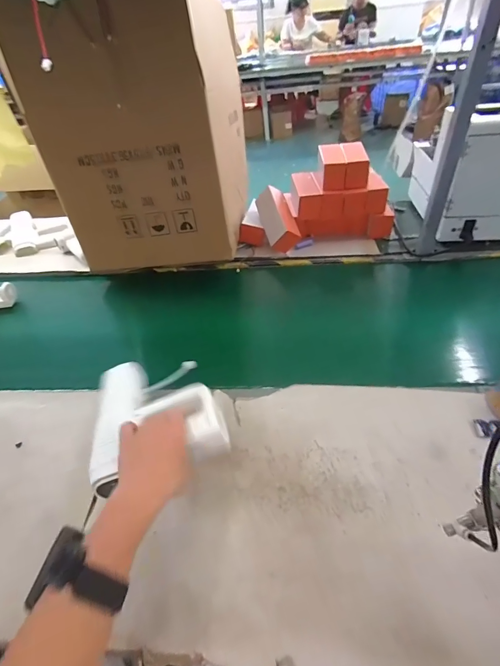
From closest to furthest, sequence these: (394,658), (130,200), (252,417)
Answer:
1. (394,658)
2. (252,417)
3. (130,200)

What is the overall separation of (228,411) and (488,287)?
81.1 centimetres

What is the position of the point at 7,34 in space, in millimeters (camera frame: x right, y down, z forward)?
(-403, -496, 582)

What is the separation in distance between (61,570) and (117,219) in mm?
675

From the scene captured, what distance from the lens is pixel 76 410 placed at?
24.85 inches

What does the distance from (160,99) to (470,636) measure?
0.907 meters

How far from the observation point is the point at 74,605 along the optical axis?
0.294m

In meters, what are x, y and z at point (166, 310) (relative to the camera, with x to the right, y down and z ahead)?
(-0.219, -0.058, 0.919)

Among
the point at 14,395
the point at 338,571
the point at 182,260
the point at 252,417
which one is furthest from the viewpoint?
the point at 182,260

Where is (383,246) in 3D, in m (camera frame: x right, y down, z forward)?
(0.348, -0.225, 0.915)

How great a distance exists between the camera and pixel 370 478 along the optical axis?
1.577 ft

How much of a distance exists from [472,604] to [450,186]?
750mm

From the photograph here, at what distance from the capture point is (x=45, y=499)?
1.635ft

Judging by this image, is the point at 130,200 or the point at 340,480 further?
the point at 130,200

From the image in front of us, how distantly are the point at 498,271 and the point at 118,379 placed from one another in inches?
36.68

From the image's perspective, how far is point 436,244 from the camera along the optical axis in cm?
87.2

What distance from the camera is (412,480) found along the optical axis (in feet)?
1.556

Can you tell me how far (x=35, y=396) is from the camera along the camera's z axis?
643mm

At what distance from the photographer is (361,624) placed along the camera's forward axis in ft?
1.252

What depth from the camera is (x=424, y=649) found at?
14.28 inches

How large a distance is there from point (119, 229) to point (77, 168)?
141 mm

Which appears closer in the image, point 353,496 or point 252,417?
point 353,496
